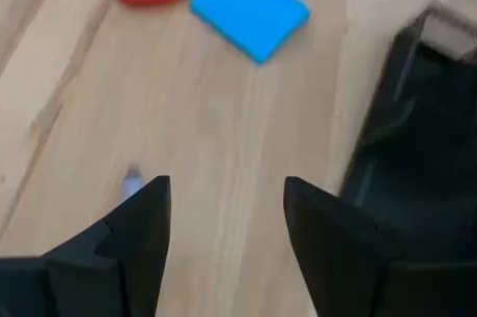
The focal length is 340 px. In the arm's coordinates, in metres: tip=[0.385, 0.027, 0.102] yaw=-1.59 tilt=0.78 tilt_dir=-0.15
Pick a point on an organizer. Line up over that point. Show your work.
Organizer: pixel (441, 141)
Spot straight below the gripper: (187, 231)
Error right in the image: about 0.170 m
Error up in the image: about 0.058 m
Image right, in the arm's axes = (cos(yaw), sin(yaw)) = (cos(-1.59), sin(-1.59)) = (-0.019, -1.000)
Image up, in the arm's axes = (-sin(yaw), cos(yaw)) = (1.000, -0.019)
Move = error right * image right + error up * image up = 0.170 * (-0.019, -1.000) + 0.058 * (1.000, -0.019) = (0.055, -0.171) m
Goal = tip + move = (0.385, 0.027) + (0.055, -0.171) = (0.440, -0.144) m
Length of the move = sqrt(0.055^2 + (-0.171)^2) = 0.180 m
Lined up already (within 0.02 m)? 0.180 >= 0.02, so no
